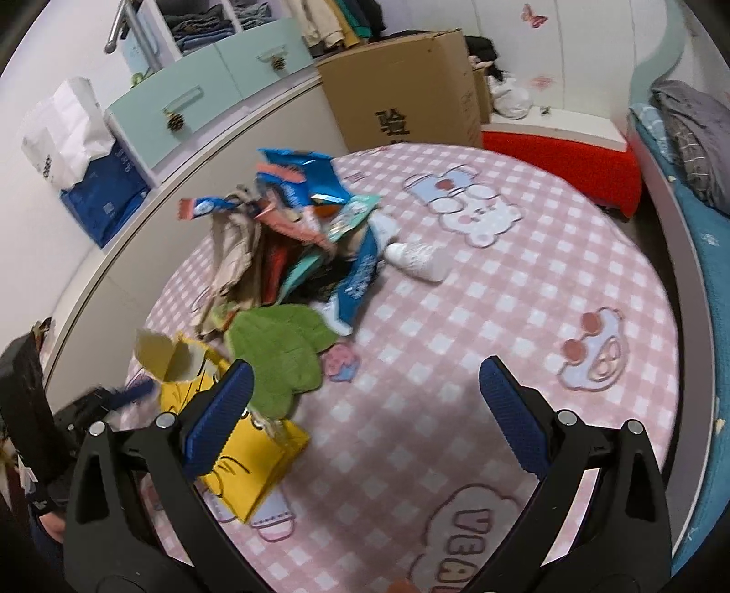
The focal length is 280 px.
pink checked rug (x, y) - [502, 319]
